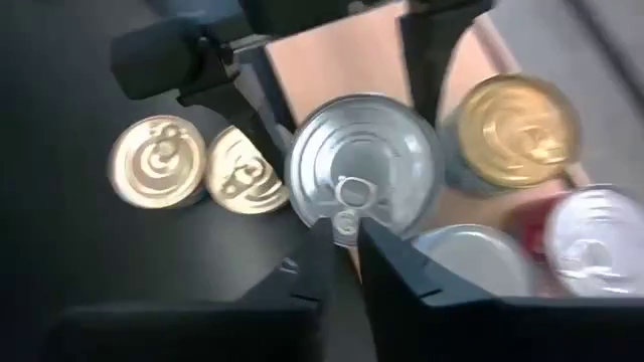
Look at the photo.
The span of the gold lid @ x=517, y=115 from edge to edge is 9 centimeters.
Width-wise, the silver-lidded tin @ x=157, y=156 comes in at 9 centimeters.
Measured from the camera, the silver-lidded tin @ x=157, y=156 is 29 centimeters away.
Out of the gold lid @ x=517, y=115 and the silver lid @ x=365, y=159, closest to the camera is the silver lid.
